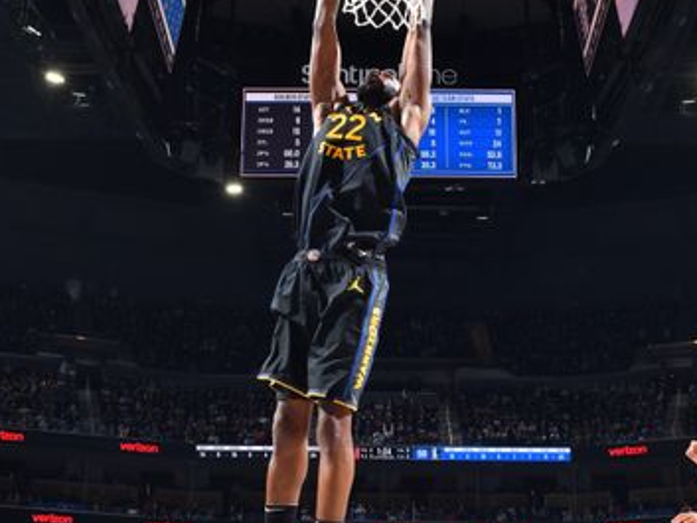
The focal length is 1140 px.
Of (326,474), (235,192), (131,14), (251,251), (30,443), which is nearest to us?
(326,474)

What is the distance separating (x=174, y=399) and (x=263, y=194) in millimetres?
13139

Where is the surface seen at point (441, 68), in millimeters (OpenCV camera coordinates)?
(2027, -4170, 24984)

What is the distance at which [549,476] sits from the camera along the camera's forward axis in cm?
3339

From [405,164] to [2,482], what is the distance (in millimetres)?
28853

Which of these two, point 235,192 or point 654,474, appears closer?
point 235,192

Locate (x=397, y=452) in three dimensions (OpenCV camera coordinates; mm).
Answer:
(1304, 5047, 29693)

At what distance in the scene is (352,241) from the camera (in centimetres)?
529

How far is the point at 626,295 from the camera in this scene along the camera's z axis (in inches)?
1382

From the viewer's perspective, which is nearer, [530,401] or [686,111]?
[686,111]

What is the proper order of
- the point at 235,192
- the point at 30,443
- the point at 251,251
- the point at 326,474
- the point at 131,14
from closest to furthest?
the point at 326,474 < the point at 131,14 < the point at 235,192 < the point at 30,443 < the point at 251,251

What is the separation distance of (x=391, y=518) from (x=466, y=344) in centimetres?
659

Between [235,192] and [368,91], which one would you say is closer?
[368,91]

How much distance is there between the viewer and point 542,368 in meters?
34.0

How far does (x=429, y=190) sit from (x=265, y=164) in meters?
3.41

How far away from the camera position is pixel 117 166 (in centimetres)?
3265

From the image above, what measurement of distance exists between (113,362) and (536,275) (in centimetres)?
1321

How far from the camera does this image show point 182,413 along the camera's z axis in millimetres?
32603

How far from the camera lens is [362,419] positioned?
1250 inches

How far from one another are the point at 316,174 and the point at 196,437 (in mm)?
27158

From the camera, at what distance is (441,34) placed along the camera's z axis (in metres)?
25.9

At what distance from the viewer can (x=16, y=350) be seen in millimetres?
33132

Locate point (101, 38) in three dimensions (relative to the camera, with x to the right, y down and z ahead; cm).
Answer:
(-358, -323, 1711)
